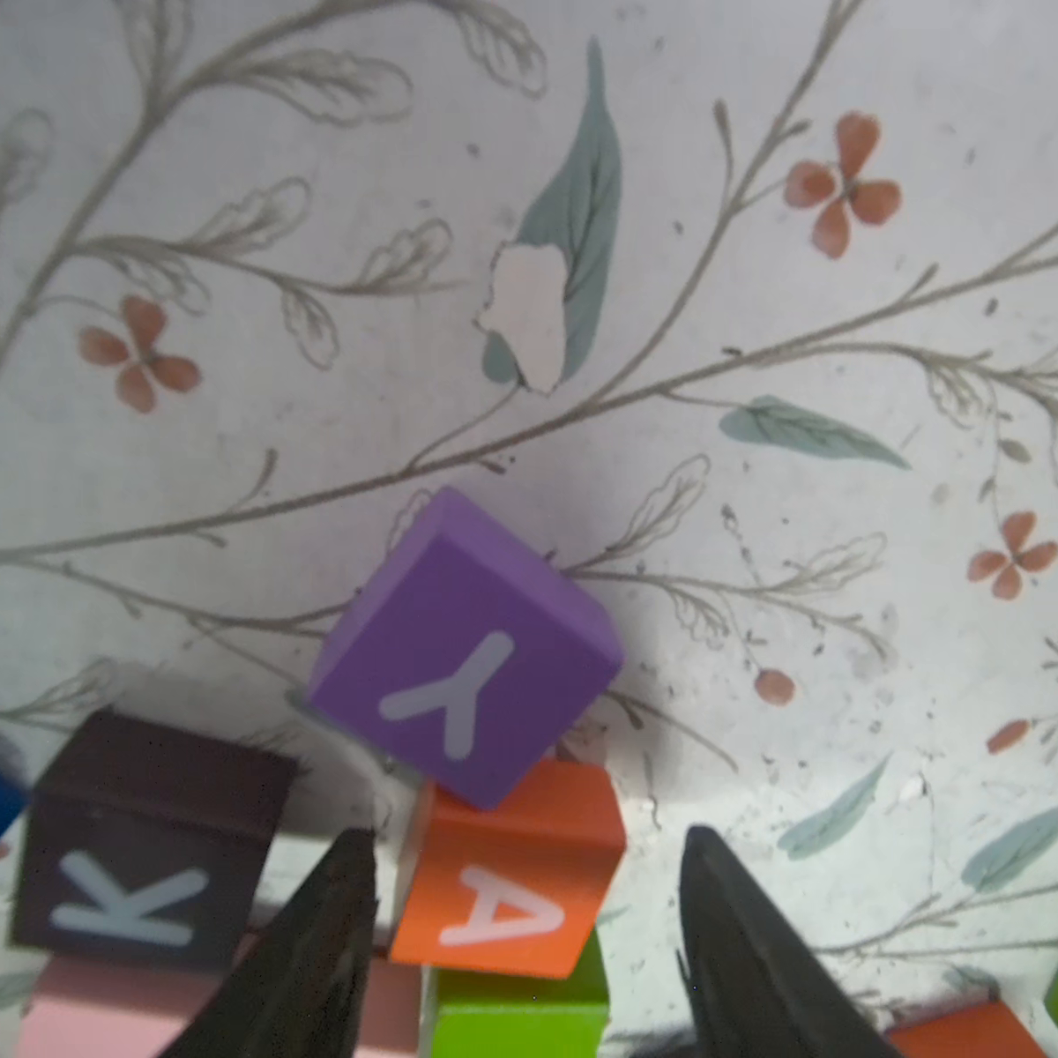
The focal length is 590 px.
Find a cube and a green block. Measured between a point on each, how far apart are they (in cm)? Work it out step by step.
Cube: pixel (156, 809), depth: about 8.0 cm
Green block: pixel (497, 1016), depth: about 9.8 cm
Gap in the image plane: about 6.0 cm
Depth gap = 9.8 - 8.0 = 1.8 cm
Distance = sqrt(gap in the image plane^2 + depth gap^2) = sqrt(6.0^2 + 1.8^2) = 6.3 cm
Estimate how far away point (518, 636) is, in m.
0.075
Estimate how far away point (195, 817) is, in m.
0.081
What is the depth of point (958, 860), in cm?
12.5
